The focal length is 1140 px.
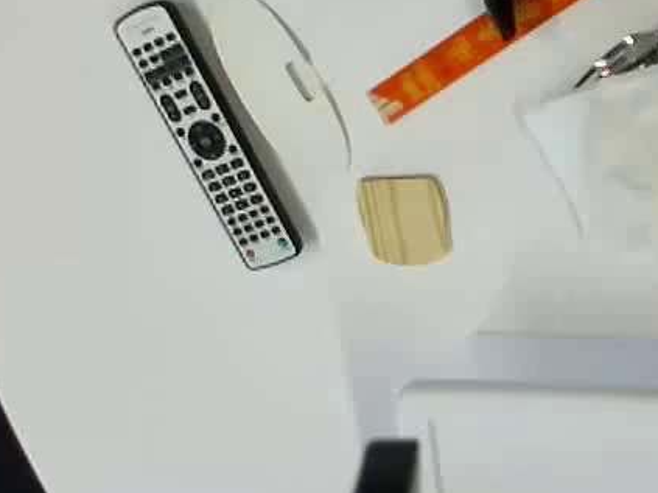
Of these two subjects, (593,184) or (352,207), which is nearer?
(593,184)

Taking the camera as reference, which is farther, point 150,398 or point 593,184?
point 150,398

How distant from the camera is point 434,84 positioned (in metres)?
0.796

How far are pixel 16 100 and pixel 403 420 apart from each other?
15.32 inches

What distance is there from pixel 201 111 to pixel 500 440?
320 millimetres

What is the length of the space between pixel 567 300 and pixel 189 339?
330 millimetres

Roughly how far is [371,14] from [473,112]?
0.095m

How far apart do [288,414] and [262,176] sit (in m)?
0.220

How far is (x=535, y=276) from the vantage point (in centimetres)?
82.9

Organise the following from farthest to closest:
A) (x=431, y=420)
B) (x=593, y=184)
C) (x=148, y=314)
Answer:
(x=148, y=314) → (x=431, y=420) → (x=593, y=184)

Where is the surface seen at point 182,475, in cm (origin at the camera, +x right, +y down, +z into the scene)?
(-13.1, 20.8, 105.3)

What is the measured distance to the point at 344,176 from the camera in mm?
857

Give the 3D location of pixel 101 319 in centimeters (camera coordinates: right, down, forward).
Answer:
(-18.9, 6.4, 101.0)

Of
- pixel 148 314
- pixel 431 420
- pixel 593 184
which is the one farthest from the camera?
pixel 148 314

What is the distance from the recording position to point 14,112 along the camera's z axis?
95.0cm

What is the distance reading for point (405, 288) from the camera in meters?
0.876

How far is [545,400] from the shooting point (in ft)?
2.564

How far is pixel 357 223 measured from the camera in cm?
86.9

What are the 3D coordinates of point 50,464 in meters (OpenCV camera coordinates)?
(-0.257, 0.207, 1.111)

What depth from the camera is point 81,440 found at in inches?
42.64

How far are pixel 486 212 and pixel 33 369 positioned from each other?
0.466m

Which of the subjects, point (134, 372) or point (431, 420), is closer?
point (431, 420)

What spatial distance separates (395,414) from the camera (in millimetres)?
860
